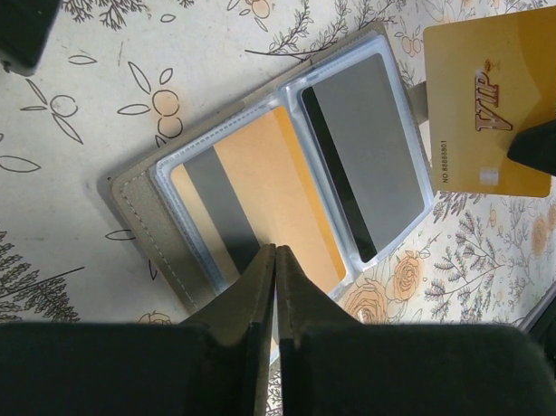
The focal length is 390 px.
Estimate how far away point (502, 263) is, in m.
0.314
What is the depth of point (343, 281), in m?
0.182
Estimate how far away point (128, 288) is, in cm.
12.7
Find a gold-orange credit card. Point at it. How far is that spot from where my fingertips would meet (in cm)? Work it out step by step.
Where the fingertips would meet: at (276, 252), depth ≈ 14.9 cm
Gold-orange credit card: at (494, 54), depth ≈ 16.7 cm
Forward = object depth - fingertip depth = 16.7 - 14.9 = 1.8 cm
Right of the fingertips ≈ 9.4 cm
Down from the fingertips ≈ -8.3 cm
Total distance = √(forward² + right² + down²) = √(1.8² + 9.4² + (-8.3)²) = 12.7 cm
